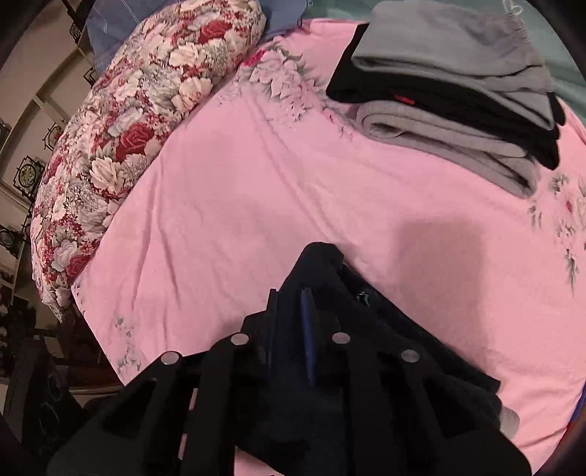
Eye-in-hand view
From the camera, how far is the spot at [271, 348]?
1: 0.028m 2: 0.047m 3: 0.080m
3

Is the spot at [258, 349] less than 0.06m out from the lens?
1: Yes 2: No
2

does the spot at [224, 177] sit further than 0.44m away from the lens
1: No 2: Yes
1

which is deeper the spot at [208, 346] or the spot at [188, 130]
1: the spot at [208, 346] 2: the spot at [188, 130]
2

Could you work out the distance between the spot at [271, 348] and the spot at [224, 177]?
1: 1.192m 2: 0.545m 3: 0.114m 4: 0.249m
4

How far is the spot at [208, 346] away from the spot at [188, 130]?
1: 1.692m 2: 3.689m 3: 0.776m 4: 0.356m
4

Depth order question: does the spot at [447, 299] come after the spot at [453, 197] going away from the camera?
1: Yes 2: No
2

